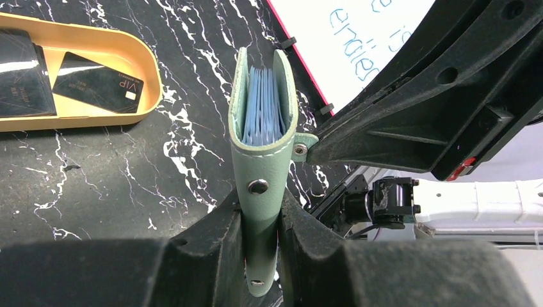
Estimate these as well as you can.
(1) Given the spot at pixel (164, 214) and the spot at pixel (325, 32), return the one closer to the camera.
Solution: The spot at pixel (164, 214)
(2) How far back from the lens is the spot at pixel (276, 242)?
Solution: 12.0 centimeters
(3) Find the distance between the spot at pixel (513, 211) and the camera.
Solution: 39.5 centimeters
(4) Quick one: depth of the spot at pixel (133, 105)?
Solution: 34.0 centimeters
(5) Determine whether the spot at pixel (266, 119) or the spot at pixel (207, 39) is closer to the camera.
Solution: The spot at pixel (266, 119)
